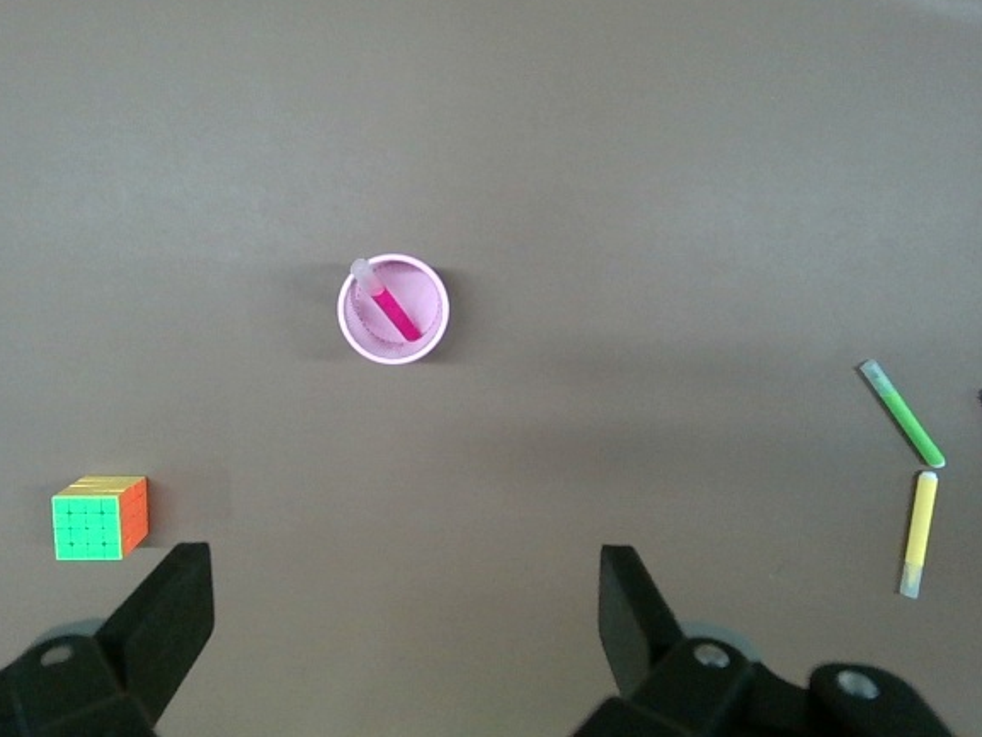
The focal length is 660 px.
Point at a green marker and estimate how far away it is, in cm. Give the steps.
Location: (872, 370)
Edge pixels: (865, 361), (940, 467)
Span in the image = sqrt((940 - 865)^2 + (467 - 361)^2) = 130 px
Actual span ≈ 13.6 cm
Distance from the camera = focal length * actual span / span in the image = 660 * 13.6 / 130 = 69.0 cm
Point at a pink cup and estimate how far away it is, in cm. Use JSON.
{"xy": [426, 310], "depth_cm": 62.3}
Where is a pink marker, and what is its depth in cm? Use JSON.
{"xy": [368, 281], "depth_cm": 53.9}
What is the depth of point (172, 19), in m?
0.602
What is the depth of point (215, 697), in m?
0.668
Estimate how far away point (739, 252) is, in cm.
64.4
